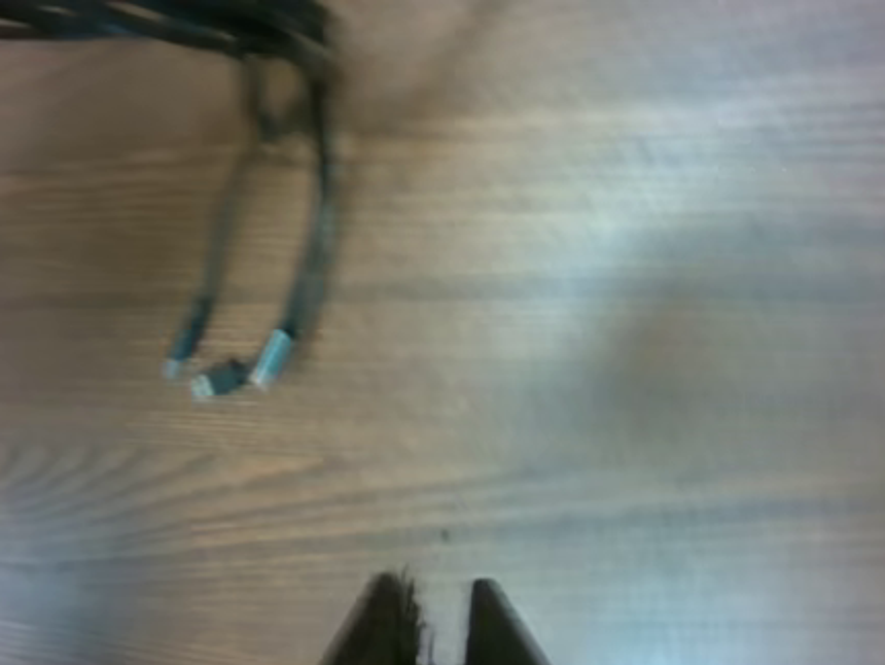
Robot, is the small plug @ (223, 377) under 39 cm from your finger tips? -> yes
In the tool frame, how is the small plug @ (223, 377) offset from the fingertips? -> 12.4 cm left, then 8.4 cm down, then 25.3 cm forward
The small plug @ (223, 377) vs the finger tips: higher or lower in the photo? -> higher
